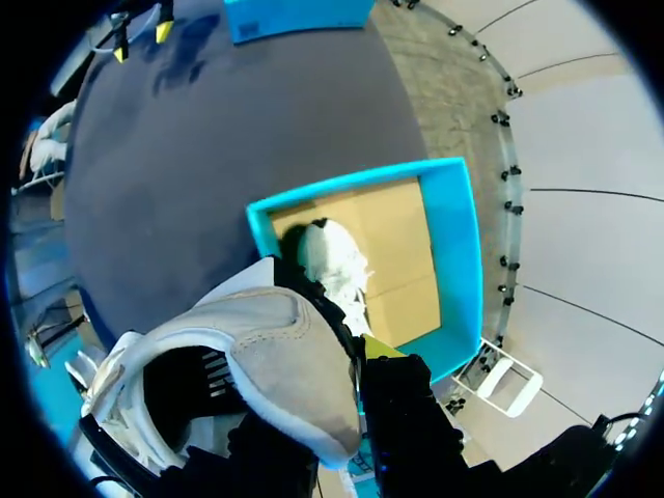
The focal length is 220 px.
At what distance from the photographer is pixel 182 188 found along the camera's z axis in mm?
301

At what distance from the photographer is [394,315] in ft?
1.453

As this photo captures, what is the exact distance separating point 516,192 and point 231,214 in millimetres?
2078

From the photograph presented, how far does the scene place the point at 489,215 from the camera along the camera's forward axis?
4.721ft

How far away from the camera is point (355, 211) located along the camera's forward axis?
15.04 inches

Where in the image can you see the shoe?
(286, 379)

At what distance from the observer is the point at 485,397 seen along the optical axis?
130.6cm

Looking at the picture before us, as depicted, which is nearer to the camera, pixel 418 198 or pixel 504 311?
pixel 418 198

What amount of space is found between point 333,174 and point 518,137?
6.352ft

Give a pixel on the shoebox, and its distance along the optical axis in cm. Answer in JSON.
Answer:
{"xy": [458, 258], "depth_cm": 35.7}

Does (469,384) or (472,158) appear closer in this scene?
(472,158)

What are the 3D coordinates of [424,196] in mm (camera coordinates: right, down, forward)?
(151, -114, 396)

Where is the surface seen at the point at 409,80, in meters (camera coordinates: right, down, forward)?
(0.426, -1.199, 1.101)

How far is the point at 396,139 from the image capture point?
1.250 ft

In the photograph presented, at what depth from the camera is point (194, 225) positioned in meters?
0.320

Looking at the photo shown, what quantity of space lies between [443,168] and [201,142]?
427 mm

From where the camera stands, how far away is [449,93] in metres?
1.183

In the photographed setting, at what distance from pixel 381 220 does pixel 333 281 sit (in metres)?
0.157

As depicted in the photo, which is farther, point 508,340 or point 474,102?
point 508,340
